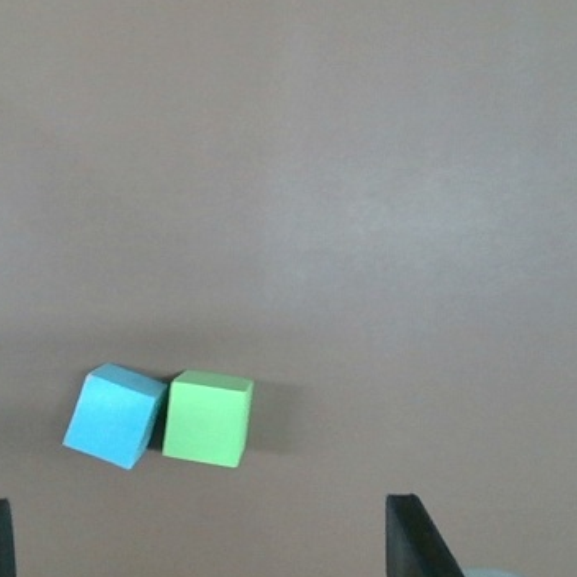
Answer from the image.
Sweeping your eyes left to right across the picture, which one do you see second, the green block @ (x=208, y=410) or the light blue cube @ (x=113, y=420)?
The green block

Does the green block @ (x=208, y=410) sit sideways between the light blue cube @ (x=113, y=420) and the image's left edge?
No

